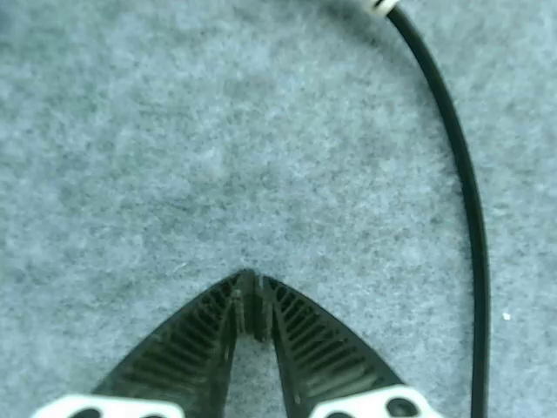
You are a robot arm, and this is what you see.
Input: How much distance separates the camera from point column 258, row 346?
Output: 12.0 cm from the camera.
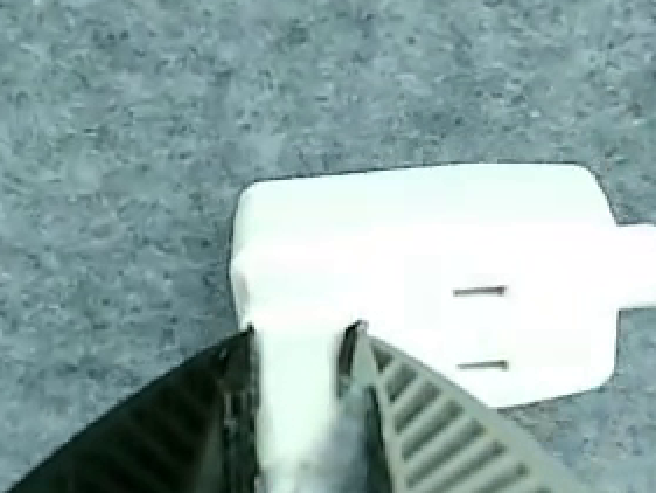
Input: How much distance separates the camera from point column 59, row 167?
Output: 14.6 cm from the camera.
